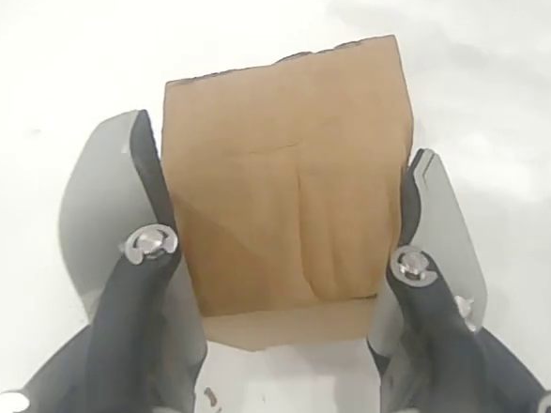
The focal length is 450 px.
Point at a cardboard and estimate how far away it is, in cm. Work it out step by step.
Location: (285, 161)
Endpoints: (271, 65), (323, 302)
Span in the image = sqrt((323 - 271)**2 + (302 - 65)**2) = 243 px
Real span ~ 7.5 cm
Depth = focal length * real span / span in the image = 450 * 7.5 / 243 = 13.9 cm
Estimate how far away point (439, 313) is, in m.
0.083
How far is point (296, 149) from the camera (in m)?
0.132
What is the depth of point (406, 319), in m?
0.086
